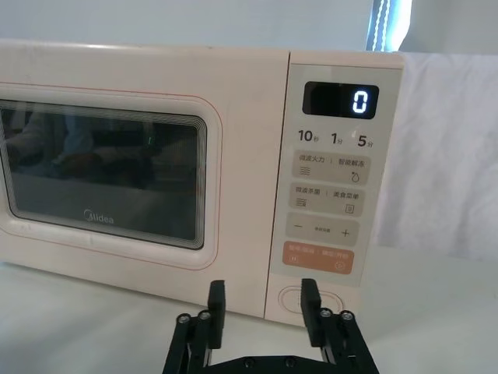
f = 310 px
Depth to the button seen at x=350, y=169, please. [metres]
0.237 m from the camera.
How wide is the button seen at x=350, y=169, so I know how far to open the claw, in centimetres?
It measures about 2.2 cm.
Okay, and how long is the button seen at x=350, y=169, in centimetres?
It's about 5.8 cm long.
